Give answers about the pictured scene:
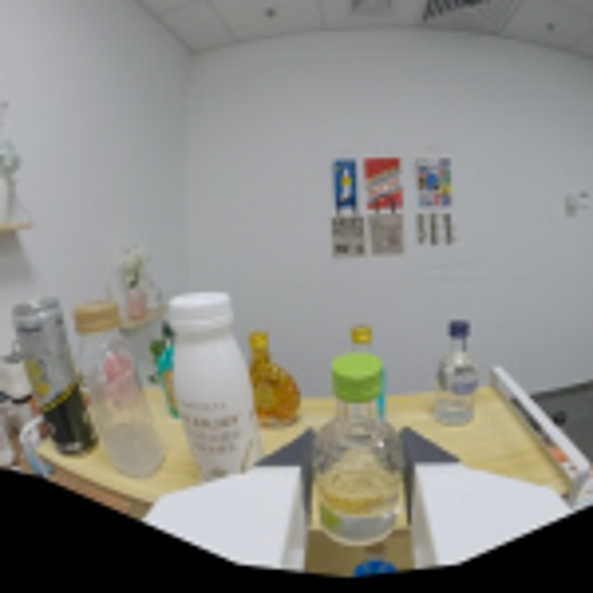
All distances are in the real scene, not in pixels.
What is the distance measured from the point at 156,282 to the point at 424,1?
2175mm

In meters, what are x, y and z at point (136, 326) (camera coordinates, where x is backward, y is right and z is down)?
(-1.397, -0.705, 0.139)

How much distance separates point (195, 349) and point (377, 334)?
6.234 feet

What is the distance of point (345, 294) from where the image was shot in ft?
6.555

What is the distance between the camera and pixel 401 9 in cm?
141.4

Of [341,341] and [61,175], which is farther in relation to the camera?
[341,341]

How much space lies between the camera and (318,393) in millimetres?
2148

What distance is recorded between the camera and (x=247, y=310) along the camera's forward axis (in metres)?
2.121

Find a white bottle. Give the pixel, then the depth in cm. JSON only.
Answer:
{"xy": [207, 381], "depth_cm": 19.6}

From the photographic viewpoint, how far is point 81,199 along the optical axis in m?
1.168

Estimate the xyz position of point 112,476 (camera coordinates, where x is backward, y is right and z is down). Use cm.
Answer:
(-23.4, -16.4, 15.6)

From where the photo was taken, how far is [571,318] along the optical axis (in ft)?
5.784

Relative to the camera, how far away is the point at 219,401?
19.7 centimetres

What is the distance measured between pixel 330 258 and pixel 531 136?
59.21 inches

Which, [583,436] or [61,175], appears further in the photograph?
[583,436]

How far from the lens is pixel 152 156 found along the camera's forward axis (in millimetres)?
1649

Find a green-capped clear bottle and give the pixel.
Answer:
(357,460)

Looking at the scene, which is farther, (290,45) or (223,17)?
(290,45)

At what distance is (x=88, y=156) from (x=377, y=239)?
5.134ft
